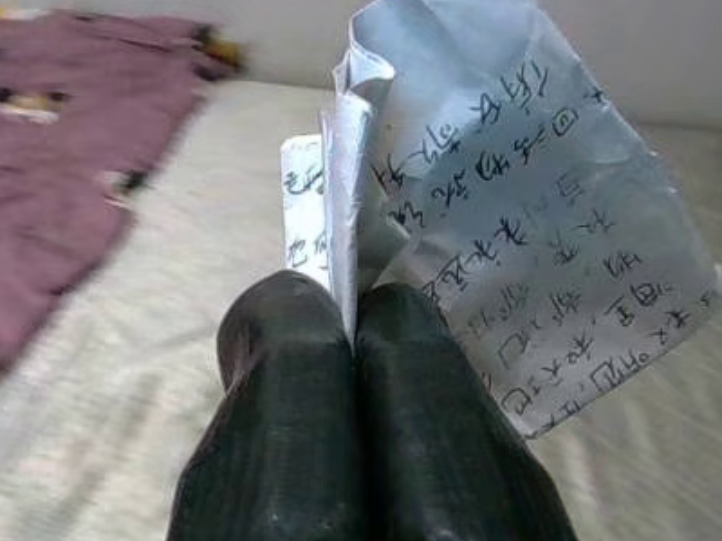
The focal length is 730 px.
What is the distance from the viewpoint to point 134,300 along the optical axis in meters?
0.782

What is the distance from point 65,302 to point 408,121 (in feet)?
2.410

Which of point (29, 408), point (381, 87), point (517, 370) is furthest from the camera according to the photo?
point (29, 408)

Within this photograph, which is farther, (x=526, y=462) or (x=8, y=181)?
(x=8, y=181)

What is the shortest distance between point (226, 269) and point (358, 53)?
0.766 meters

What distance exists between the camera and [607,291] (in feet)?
0.401

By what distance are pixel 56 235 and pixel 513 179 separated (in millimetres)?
826

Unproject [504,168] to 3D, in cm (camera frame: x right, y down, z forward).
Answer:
(2.1, -1.5, 11.3)

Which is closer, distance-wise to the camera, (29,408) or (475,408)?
(475,408)

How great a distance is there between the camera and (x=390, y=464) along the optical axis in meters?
0.065

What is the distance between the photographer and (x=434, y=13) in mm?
105

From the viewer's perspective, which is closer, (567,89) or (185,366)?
(567,89)

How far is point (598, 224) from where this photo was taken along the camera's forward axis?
4.64 inches

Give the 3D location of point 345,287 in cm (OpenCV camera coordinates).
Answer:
(-0.2, 0.2, 9.1)

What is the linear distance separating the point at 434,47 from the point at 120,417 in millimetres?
597

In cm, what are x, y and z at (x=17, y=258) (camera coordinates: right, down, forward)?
(-38.7, -1.3, 79.2)

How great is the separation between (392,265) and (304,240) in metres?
0.015

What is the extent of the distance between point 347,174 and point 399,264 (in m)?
0.023

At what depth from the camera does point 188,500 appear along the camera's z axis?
63 millimetres

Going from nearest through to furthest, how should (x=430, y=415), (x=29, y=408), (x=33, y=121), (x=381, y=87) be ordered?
(x=430, y=415)
(x=381, y=87)
(x=29, y=408)
(x=33, y=121)

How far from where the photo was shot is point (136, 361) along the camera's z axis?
27.57 inches

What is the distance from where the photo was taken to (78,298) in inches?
30.44

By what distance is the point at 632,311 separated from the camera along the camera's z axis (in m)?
0.124
